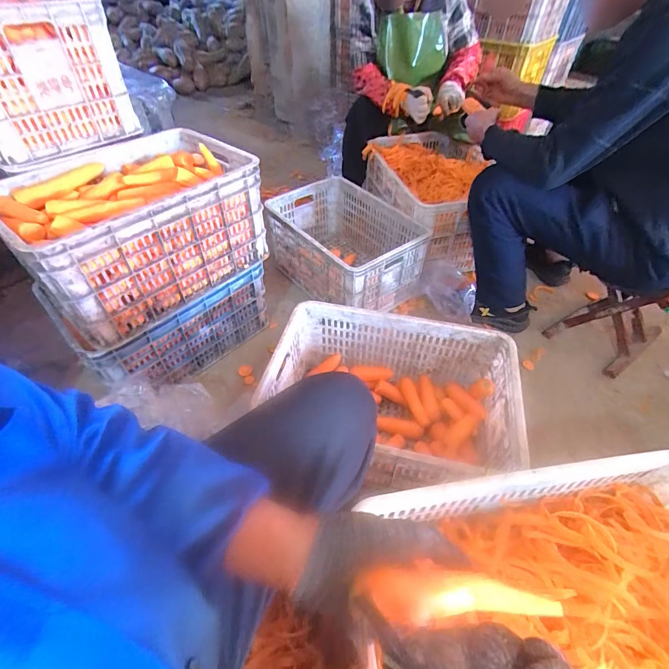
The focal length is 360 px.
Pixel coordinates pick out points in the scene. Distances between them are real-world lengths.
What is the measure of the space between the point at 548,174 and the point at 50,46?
3.869ft

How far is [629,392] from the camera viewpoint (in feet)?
3.668

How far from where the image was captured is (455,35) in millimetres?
1433

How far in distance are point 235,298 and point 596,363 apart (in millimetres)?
1179

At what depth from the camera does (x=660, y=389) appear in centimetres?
110.7

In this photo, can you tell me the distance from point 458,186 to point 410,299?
0.480m

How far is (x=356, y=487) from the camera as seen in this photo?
0.473 m

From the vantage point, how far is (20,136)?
826 millimetres

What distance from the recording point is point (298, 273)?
1.350 m

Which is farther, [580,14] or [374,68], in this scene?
[580,14]

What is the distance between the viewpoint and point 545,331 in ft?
4.118

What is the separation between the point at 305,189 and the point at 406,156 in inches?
18.12

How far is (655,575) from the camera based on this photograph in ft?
1.827

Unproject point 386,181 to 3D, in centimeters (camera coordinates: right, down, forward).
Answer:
(21.3, -62.7, 146.2)

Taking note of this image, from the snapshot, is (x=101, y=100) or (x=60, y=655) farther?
(x=101, y=100)

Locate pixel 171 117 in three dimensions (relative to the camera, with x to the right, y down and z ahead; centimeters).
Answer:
(-100.4, -134.2, 220.6)

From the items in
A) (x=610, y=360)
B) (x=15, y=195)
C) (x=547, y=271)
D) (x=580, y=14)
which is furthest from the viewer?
(x=580, y=14)

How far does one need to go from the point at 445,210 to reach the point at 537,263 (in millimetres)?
447

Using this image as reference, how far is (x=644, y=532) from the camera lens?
0.612m

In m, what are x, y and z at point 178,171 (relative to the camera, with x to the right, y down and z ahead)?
(-0.384, -0.402, 0.880)

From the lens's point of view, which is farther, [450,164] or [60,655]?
[450,164]

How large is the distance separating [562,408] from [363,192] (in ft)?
3.295

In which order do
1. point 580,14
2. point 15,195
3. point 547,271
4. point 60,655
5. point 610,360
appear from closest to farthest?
point 60,655
point 15,195
point 610,360
point 547,271
point 580,14
